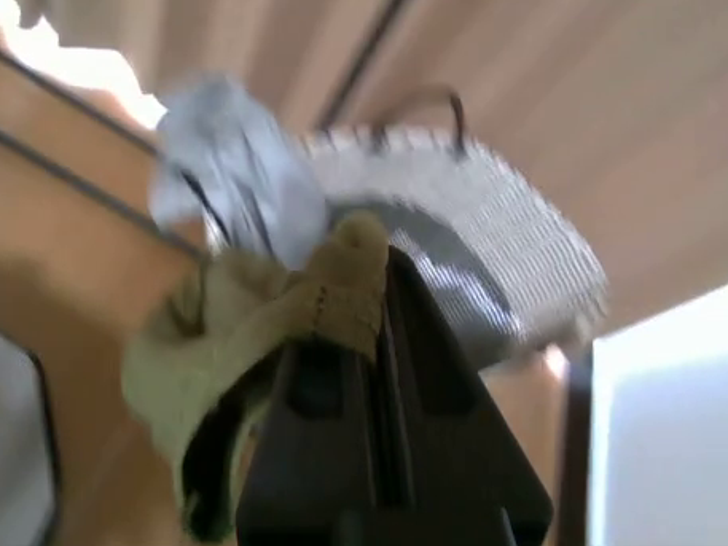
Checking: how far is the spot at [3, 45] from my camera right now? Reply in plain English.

Roughly 88.5 cm.

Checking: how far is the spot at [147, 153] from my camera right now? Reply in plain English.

Roughly 92.2 cm.

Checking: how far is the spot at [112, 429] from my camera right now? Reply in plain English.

Roughly 73.2 cm.

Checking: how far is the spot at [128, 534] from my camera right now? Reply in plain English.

Roughly 69.2 cm.

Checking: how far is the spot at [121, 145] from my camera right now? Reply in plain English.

Roughly 90.4 cm.

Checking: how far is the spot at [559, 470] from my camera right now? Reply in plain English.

Roughly 105.2 cm.

